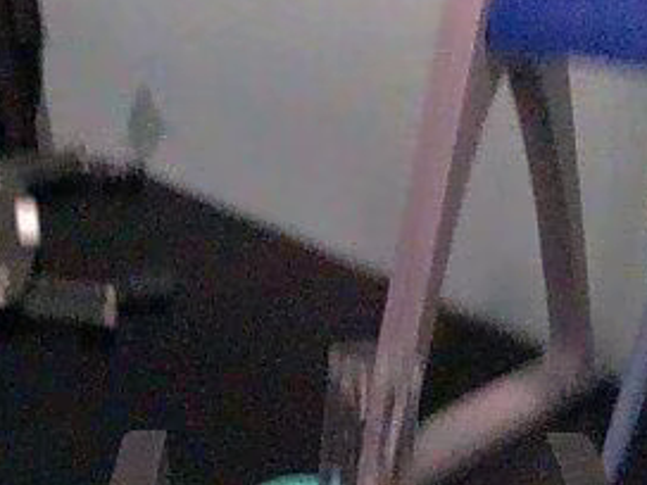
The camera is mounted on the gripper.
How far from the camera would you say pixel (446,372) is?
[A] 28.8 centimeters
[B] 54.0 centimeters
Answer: [B]
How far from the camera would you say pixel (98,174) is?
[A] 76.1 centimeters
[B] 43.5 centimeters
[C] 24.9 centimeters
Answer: [B]
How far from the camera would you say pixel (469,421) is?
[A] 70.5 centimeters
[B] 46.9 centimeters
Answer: [B]
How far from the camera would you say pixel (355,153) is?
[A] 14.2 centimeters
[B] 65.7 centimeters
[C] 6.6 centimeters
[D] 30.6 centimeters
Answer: [B]
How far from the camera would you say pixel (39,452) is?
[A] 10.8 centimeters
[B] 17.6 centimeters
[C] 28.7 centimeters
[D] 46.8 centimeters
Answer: [D]
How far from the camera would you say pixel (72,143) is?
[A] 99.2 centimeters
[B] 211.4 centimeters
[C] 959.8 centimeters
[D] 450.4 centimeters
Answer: [A]
